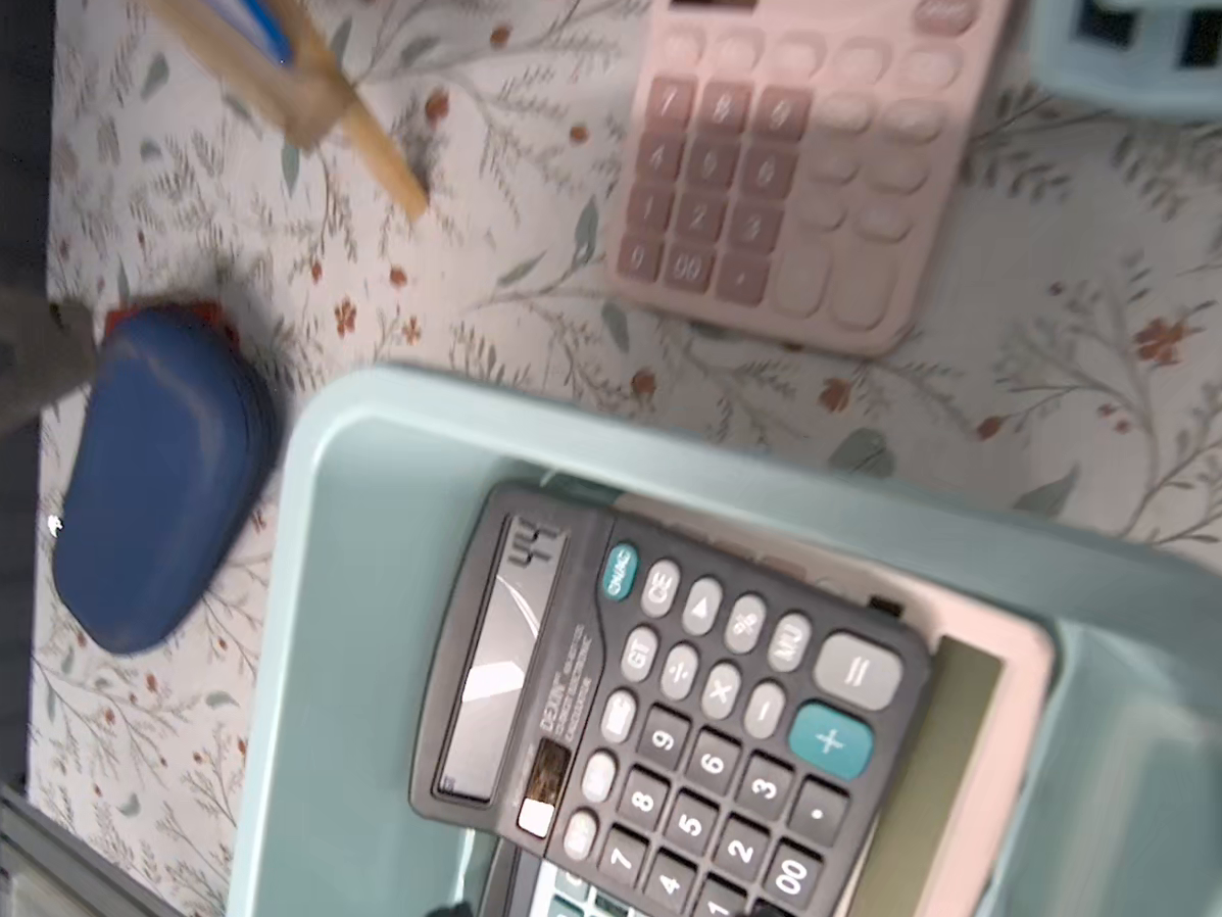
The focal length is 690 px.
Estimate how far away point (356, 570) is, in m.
0.196
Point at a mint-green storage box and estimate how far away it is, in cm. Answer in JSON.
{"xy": [1178, 849], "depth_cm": 12.2}
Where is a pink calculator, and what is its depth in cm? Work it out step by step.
Pixel: (817, 61)
Opposite edges: (635, 96), (960, 158)
Size in the image = √((960 − 635)² + (158 − 96)²) = 331 px
True size ≈ 12.0 cm
Depth = focal length × true size ÷ size in the image = 690 × 12.0 ÷ 331 = 25.0 cm
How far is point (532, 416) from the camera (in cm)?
14.9
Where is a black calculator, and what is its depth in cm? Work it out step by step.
Pixel: (668, 716)
Opposite edges: (439, 642), (876, 810)
Size in the image = √((876 − 439)² + (810 − 642)²) = 468 px
True size ≈ 14.5 cm
Depth = focal length × true size ÷ size in the image = 690 × 14.5 ÷ 468 = 21.4 cm
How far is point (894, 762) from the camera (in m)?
0.202
